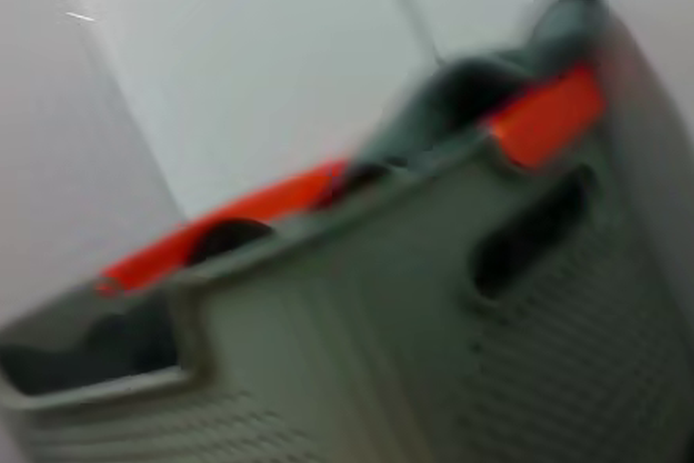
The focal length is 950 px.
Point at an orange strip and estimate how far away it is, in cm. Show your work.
Pixel: (532, 128)
Endpoints: (534, 90), (568, 144)
Span in the image = √((568 - 534)² + (144 - 90)²) = 64 px
Actual span ≈ 3.2 cm
Depth = focal length × actual span / span in the image = 950 × 3.2 / 64 = 47.5 cm
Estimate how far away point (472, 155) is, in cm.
41.7
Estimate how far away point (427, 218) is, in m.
0.40
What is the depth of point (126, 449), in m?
0.47
